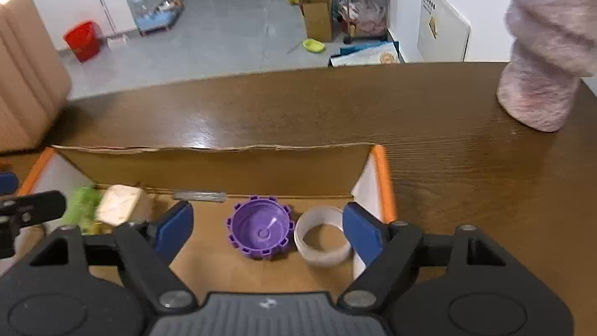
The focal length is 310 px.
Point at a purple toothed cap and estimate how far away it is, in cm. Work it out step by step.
Location: (260, 225)
Edges: (226, 225), (293, 229)
Size in the image = √((293 - 226)² + (229 - 225)²) = 67 px
Real size ≈ 5.3 cm
Depth = focal length × real size / size in the image = 310 × 5.3 / 67 = 24.5 cm
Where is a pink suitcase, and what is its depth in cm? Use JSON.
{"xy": [2, 82], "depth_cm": 30.6}
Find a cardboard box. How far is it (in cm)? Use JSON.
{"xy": [316, 6], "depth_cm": 178.6}
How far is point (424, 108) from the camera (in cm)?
33.5
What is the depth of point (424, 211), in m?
0.246
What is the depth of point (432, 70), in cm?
38.5
